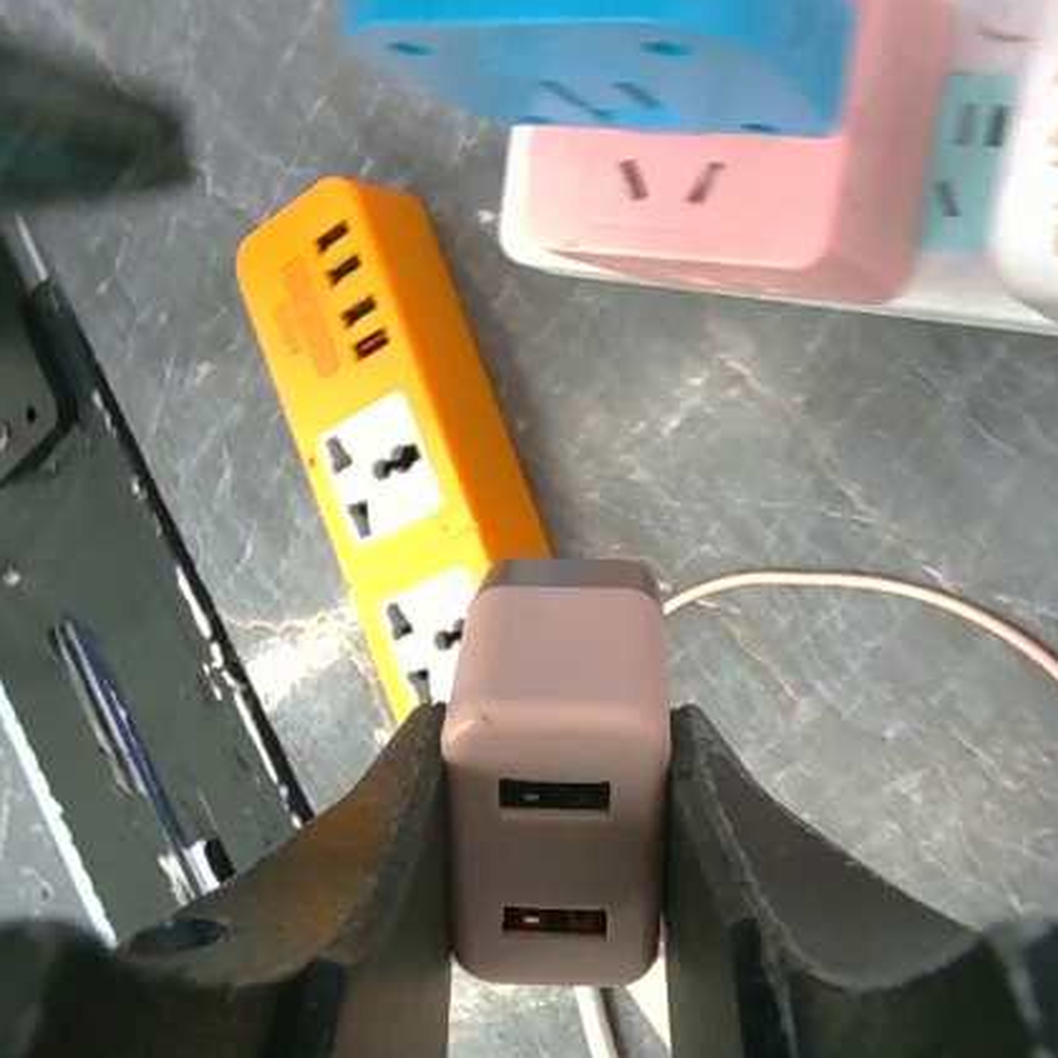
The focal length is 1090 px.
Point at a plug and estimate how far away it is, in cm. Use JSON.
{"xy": [552, 744], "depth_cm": 11.8}
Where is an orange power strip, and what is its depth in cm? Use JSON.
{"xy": [369, 346], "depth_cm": 29.4}
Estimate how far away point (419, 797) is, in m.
0.107
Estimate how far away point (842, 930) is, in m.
0.074
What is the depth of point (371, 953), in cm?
7.2
